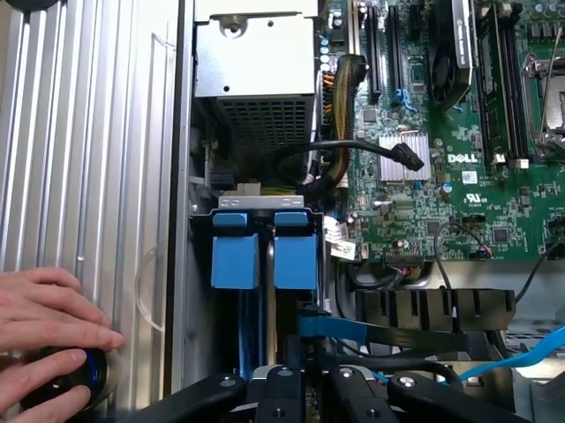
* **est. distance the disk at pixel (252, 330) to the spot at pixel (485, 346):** 6.0 inches
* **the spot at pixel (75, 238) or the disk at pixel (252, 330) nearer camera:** the disk at pixel (252, 330)
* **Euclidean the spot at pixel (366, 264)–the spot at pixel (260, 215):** 6.4 inches
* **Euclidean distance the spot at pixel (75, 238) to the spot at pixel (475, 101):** 16.4 inches
